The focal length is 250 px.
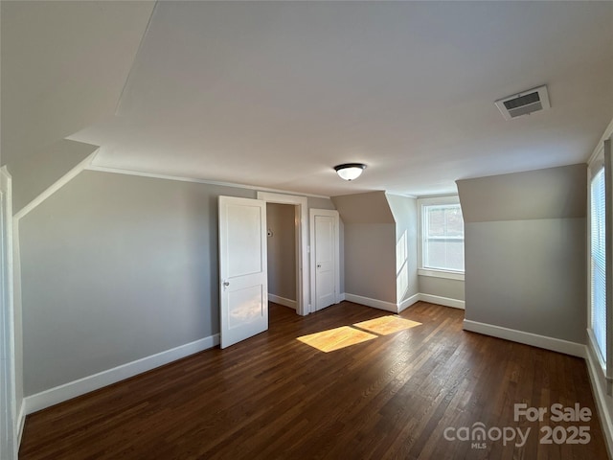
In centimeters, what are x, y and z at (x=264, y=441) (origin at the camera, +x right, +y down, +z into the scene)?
(-32, 163, 192)

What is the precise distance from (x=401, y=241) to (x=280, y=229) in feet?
8.16

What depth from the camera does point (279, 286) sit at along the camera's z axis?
5.39 m

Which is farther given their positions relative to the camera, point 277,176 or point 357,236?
point 357,236

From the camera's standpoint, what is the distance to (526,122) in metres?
1.62

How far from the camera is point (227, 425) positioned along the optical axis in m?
2.07

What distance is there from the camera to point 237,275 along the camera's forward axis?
11.7 feet

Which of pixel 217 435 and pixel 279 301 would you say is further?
pixel 279 301

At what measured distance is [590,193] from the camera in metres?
2.70

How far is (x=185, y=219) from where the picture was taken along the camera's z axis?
3.19 m

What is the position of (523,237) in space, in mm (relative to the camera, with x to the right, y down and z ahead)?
(2979, 99, 3416)

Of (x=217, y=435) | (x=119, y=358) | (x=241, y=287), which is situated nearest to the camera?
(x=217, y=435)

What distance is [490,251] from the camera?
367cm

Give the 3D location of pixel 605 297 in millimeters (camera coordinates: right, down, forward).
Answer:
(2437, 550, 2025)

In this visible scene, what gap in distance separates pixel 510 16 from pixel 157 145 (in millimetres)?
2148

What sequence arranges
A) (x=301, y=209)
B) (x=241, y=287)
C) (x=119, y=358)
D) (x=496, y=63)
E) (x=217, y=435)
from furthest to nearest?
(x=301, y=209) → (x=241, y=287) → (x=119, y=358) → (x=217, y=435) → (x=496, y=63)

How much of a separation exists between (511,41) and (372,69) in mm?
494

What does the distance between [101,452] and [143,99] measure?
2479 millimetres

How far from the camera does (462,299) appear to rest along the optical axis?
4.86 meters

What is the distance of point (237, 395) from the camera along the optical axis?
2445 millimetres

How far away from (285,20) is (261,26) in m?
0.08

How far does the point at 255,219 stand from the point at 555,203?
12.9ft

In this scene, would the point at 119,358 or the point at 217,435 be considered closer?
the point at 217,435
